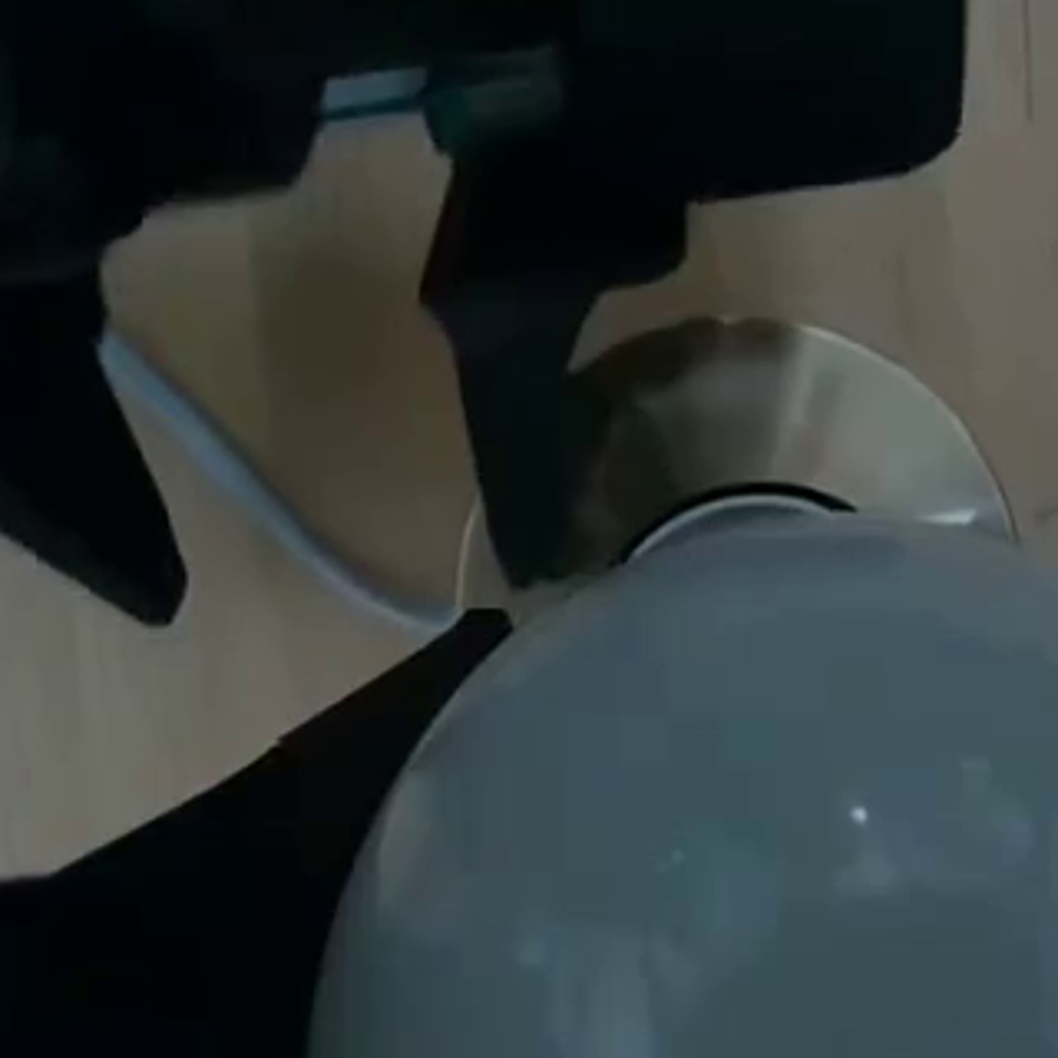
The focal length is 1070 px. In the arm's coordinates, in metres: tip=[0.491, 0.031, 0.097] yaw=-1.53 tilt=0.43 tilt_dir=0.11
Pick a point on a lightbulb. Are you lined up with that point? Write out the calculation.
Lightbulb: at (851, 781)
Where the gripper would land: (778, 659)
Error right in the picture ≈ 0.001 m
Error up in the picture ≈ -0.002 m
Picture right, in the arm's axes = (cos(yaw), sin(yaw)) = (cos(-1.53), sin(-1.53)) = (0.041, -0.999)
Picture up, in the arm's axes = (-sin(yaw), cos(yaw)) = (0.999, 0.041)
Move = error right · picture right + error up · picture up = 0.001 · (0.041, -0.999) + (-0.002) · (0.999, 0.041) = (-0.002, -0.001) m
New position = tip + move = (0.491, 0.031) + (-0.002, -0.001) = (0.489, 0.030) m
Length of the move = √((-0.002)² + (-0.001)²) = 0.002 m
Lined up (within 0.02 m)? 0.002 < 0.02, so yes
